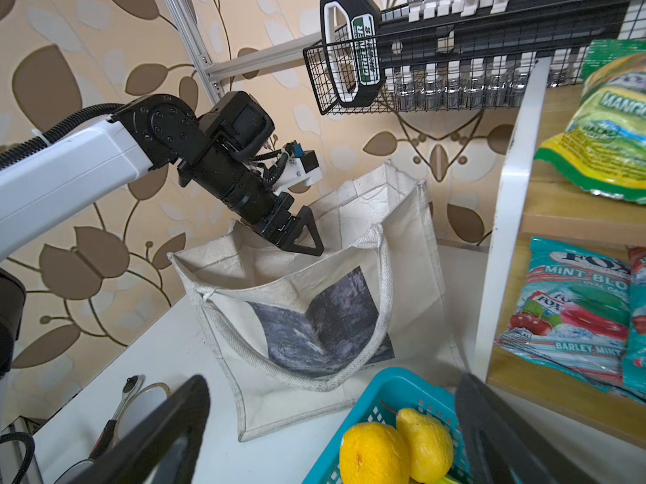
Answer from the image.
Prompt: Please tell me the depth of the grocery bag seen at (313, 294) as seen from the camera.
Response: around 11.7 in

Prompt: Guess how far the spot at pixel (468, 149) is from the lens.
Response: around 19.2 in

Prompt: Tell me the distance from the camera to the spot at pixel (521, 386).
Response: around 9.1 in

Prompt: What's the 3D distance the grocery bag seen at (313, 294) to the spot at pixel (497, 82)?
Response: around 11.4 in

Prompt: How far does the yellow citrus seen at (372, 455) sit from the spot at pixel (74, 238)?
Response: around 27.6 in

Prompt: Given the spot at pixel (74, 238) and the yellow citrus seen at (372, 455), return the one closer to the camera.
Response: the yellow citrus seen at (372, 455)

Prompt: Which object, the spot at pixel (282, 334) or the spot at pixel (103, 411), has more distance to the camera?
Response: the spot at pixel (103, 411)

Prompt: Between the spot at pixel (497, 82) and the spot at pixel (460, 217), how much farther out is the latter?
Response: around 11.9 in

